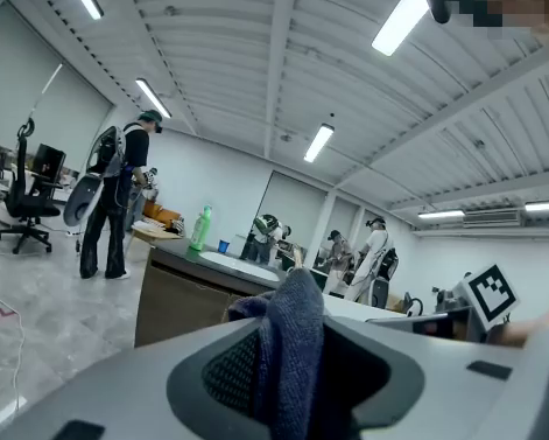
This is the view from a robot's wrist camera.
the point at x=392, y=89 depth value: 148.3 cm
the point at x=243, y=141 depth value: 416.2 cm
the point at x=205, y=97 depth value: 282.2 cm
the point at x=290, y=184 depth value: 449.3 cm
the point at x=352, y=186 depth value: 432.2 cm
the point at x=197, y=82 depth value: 245.3 cm
